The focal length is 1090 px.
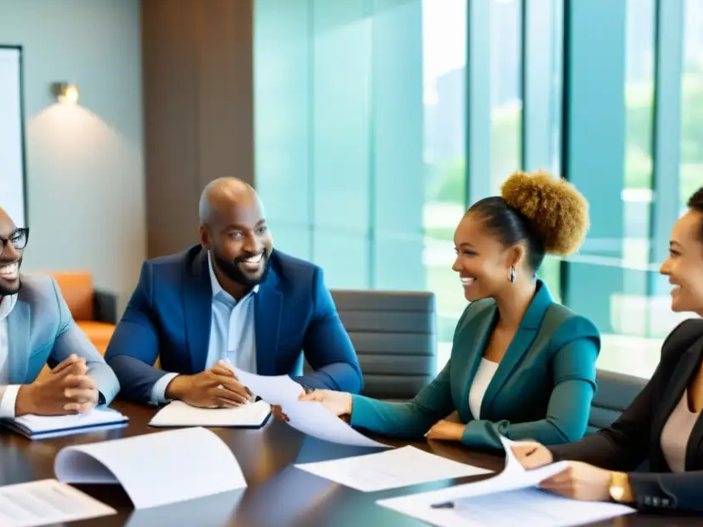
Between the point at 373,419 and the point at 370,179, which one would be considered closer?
the point at 373,419

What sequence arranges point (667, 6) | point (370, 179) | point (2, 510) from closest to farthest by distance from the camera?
point (2, 510) → point (667, 6) → point (370, 179)

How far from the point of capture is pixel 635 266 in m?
4.98

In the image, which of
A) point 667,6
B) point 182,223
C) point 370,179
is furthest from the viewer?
point 182,223

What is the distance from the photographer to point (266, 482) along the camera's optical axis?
7.06 ft

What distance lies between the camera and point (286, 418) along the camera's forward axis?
256 cm

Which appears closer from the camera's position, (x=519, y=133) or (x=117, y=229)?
(x=519, y=133)

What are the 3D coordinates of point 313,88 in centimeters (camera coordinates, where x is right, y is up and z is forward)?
(-25, 118, 735)

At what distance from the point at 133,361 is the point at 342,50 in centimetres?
427

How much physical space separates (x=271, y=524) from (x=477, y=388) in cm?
99

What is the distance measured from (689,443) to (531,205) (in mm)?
815

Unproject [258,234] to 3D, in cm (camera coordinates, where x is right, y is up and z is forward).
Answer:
(-29, 9, 334)

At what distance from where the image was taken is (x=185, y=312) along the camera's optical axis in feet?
11.3

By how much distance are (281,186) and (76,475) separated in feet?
18.1

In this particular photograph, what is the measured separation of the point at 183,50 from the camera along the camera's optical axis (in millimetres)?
8447

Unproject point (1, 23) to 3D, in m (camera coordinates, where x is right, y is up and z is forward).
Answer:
(-2.72, 1.87, 8.45)

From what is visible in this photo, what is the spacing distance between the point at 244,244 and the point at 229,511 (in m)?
1.46

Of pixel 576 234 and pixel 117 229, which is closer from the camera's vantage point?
pixel 576 234

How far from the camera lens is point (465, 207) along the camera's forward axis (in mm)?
5980

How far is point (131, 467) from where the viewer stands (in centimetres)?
202

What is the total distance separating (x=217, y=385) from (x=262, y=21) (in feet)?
16.2

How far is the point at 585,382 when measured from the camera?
254cm

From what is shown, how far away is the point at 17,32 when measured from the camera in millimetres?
8512
